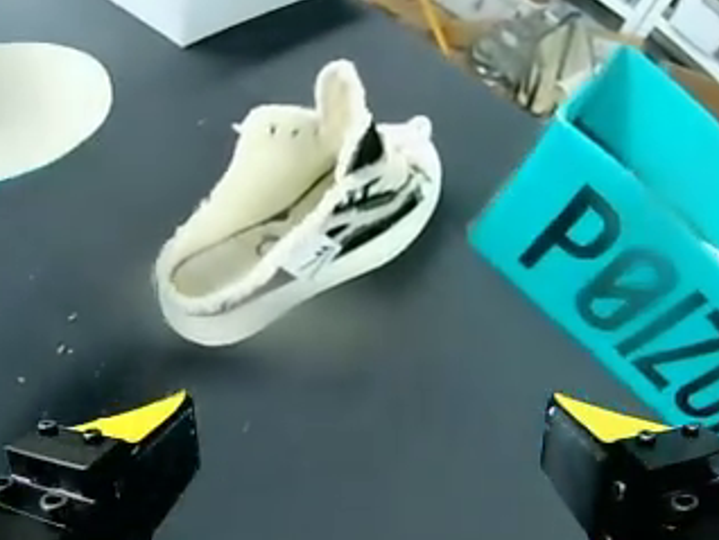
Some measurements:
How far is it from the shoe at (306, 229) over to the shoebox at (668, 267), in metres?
Just about 0.259 metres.

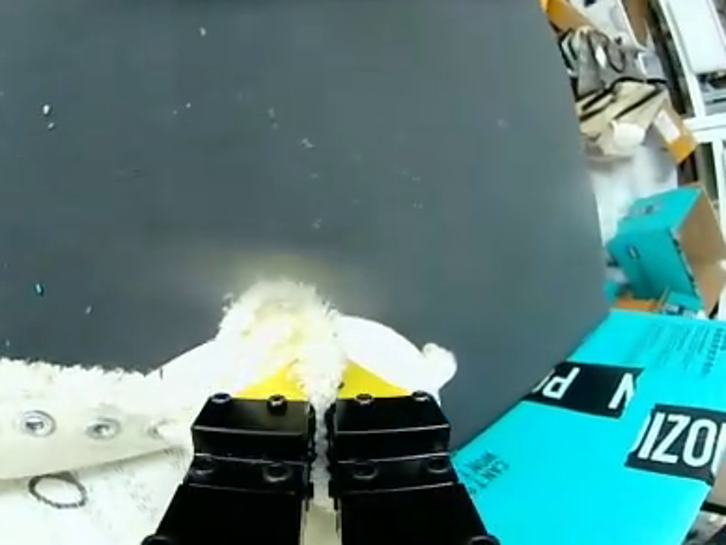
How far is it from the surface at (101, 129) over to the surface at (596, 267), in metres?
Just about 0.365 metres.

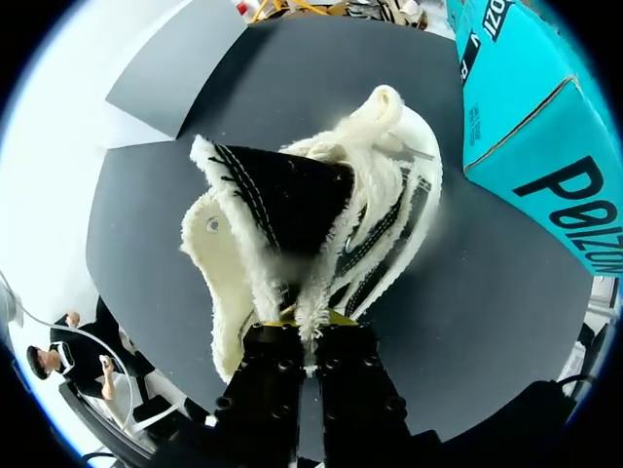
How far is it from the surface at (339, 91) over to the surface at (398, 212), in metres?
Just about 0.156 metres.

